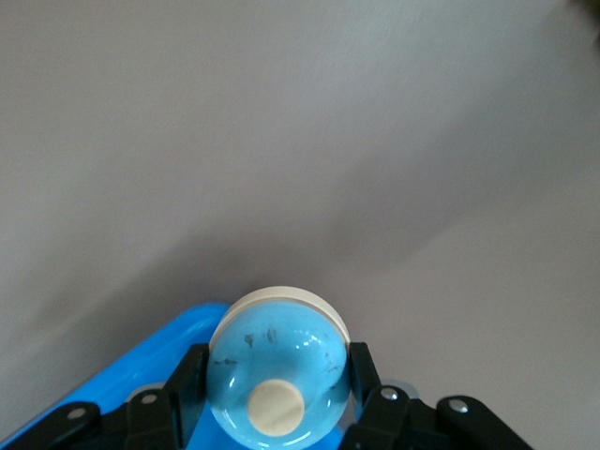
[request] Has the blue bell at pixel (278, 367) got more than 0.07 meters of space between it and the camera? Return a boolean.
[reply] True
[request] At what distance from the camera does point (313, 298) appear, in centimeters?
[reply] About 15.0 centimeters
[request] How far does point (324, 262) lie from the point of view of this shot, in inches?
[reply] About 11.4 inches
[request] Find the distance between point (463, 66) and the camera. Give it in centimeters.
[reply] About 26.4 centimeters
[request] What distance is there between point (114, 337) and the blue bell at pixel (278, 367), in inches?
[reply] About 9.2 inches
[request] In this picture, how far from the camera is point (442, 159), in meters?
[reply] About 0.275 meters
